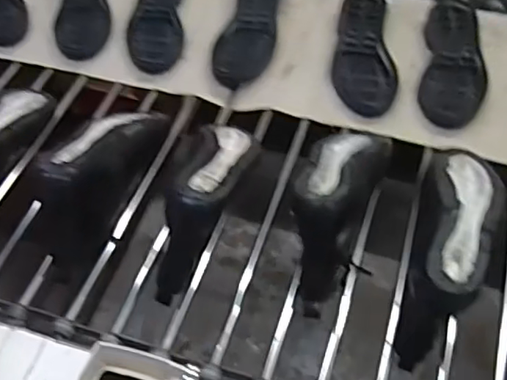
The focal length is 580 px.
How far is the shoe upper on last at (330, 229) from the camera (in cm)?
67.9
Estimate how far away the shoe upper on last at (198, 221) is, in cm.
69.0
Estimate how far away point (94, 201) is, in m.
0.68
